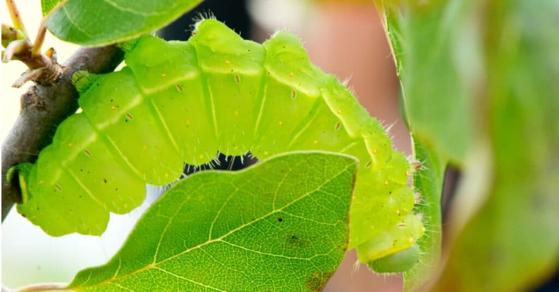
Input: camera to the large green leaf at pixel x=240, y=230 distance pls
Output: Approximately 150 mm
